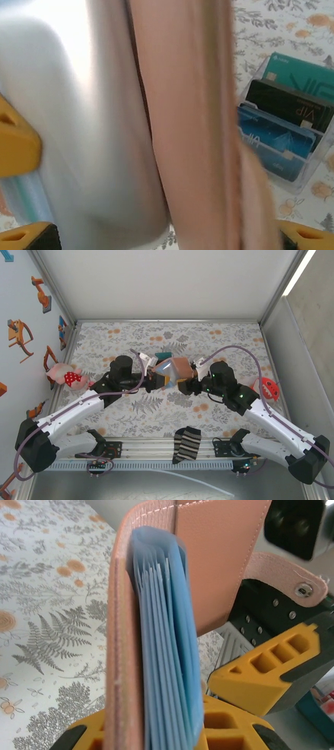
How far should I advance the hand so its fingertips are level with the stand at (x=291, y=127), in m? 0.212
The stand at (x=291, y=127) is to the right of the end effector, true? Yes
